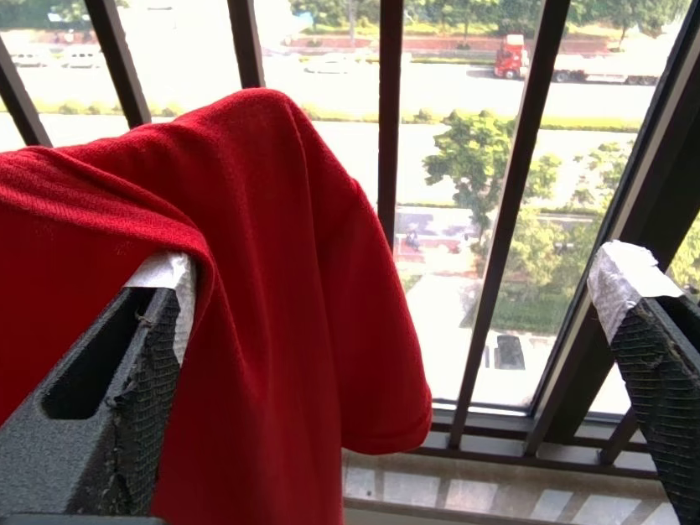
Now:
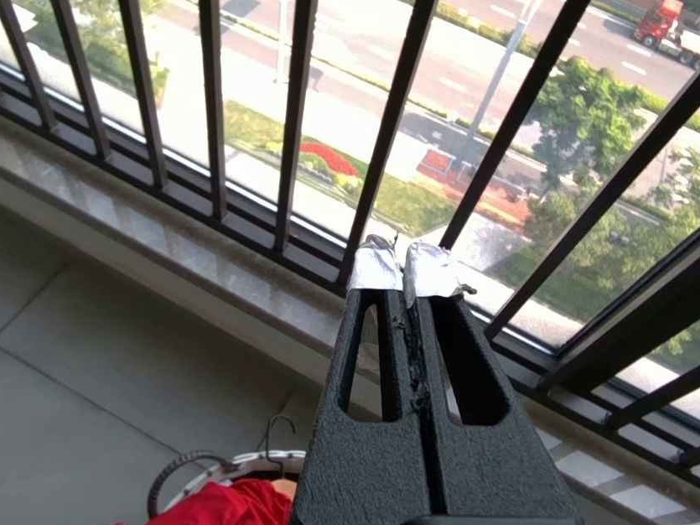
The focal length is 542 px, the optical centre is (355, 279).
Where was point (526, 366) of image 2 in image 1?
[506, 438]
